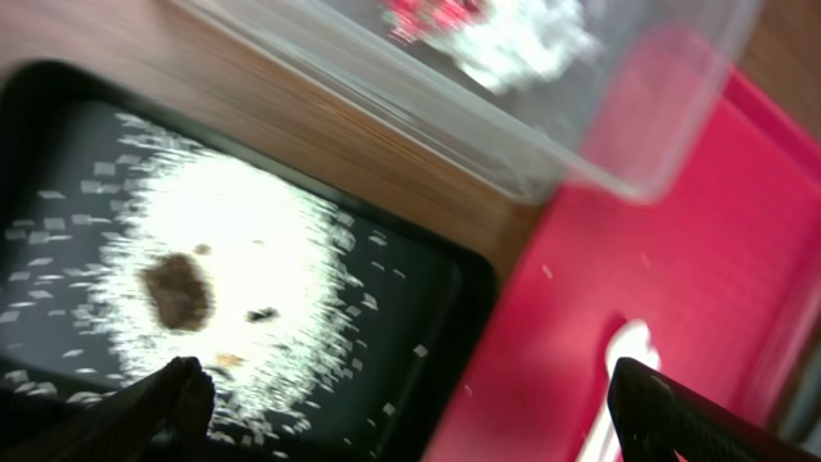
the black tray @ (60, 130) offset left or right of the fingertips: 183 millimetres left
fingertip approach distance the black tray: 145 millimetres
Own-frame vertical TCP shift toward the black tray: up
